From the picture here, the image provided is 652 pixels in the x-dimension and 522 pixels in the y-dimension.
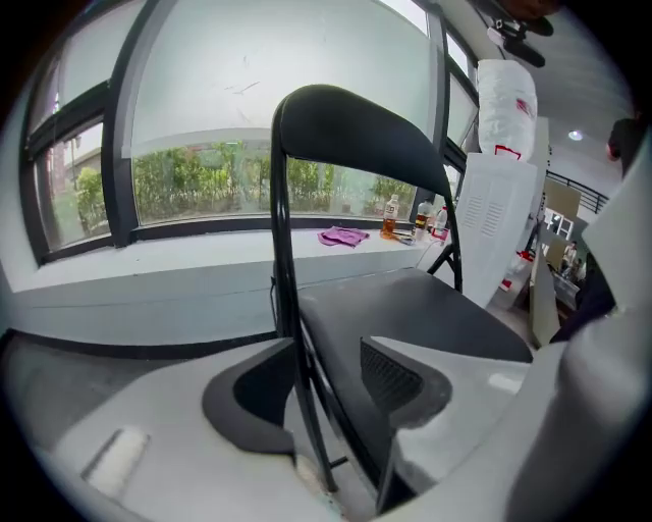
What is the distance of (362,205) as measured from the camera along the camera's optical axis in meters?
0.838

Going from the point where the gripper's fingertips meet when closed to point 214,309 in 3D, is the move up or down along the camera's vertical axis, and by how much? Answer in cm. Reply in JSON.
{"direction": "down", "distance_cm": 7.5}

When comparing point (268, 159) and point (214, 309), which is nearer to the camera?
point (214, 309)

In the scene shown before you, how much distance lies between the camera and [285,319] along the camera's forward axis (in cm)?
16.8

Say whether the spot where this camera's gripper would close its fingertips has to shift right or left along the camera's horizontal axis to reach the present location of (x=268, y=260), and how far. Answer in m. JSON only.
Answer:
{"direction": "left", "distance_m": 0.155}

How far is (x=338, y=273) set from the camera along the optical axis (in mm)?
494

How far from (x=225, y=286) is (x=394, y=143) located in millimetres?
514

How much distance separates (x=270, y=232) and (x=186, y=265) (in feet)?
1.054

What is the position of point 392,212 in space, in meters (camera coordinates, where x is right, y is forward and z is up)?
(0.300, 0.638, 0.229)

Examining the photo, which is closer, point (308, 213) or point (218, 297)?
point (218, 297)

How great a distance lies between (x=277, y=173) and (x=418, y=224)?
774mm

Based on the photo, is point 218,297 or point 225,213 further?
point 225,213

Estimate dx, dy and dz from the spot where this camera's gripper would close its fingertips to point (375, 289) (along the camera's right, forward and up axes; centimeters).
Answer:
(8.8, 17.8, 0.4)

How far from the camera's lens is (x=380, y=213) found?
912mm

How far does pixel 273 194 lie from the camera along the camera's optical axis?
17.5cm

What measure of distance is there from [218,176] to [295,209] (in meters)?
0.365

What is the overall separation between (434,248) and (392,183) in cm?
49.0

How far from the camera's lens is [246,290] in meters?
0.384

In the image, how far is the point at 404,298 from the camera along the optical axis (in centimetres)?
27.5

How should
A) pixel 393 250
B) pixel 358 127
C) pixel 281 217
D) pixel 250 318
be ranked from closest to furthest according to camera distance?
pixel 281 217
pixel 358 127
pixel 250 318
pixel 393 250

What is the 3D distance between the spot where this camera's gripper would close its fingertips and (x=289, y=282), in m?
0.088

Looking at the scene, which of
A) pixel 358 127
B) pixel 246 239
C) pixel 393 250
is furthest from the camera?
pixel 393 250

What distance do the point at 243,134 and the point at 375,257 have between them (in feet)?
2.242

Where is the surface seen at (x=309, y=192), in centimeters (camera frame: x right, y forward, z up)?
(-7.9, 68.3, 33.8)

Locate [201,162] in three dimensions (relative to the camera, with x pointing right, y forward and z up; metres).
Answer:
(-0.491, 0.440, 0.399)

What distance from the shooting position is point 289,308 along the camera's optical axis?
0.569 feet

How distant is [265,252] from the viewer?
1.371 feet
